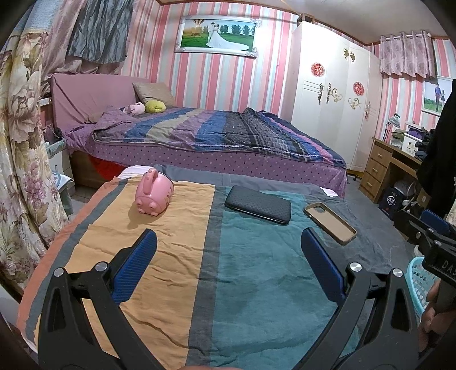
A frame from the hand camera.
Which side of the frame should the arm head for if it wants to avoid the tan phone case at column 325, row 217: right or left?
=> left
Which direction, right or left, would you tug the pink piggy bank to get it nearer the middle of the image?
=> right
